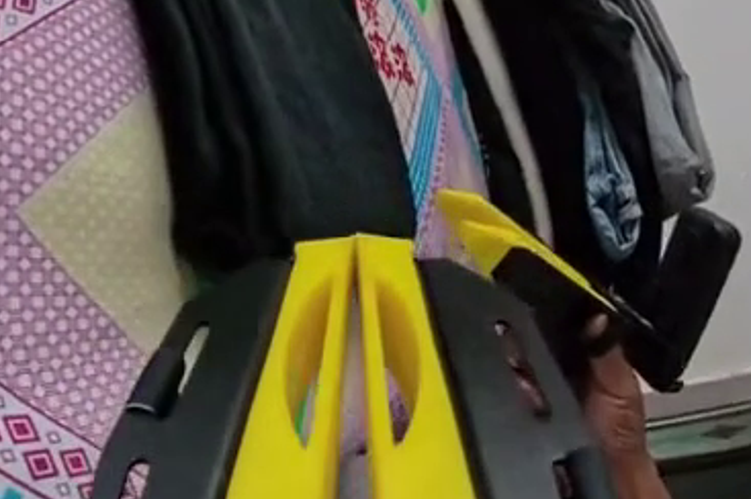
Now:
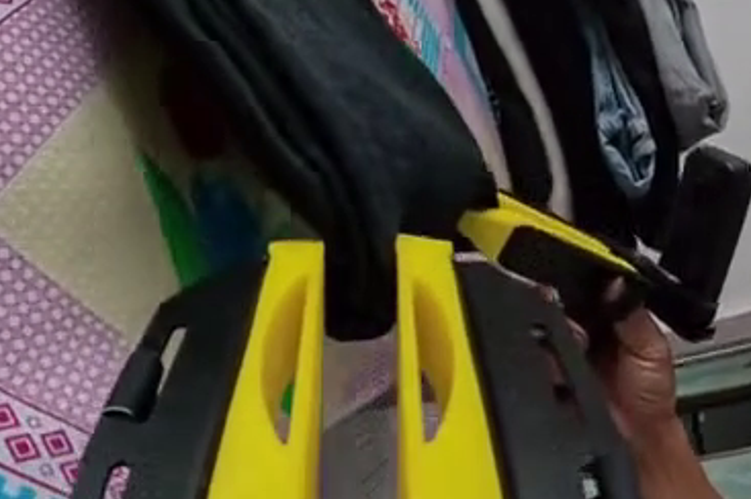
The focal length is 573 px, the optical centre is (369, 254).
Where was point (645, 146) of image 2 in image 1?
[631, 210]
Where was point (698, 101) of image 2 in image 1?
[686, 170]
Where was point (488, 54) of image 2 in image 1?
[483, 109]
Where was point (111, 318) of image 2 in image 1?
[136, 335]
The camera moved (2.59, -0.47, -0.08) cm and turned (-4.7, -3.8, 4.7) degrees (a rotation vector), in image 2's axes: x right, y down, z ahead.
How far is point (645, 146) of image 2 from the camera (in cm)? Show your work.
Match in image 1: (631, 210)
Lens distortion: too large to triangulate
Depth ≈ 56.6 cm
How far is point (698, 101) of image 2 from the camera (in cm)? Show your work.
Match in image 1: (686, 170)
Lens distortion: too large to triangulate
Depth ≈ 50.3 cm
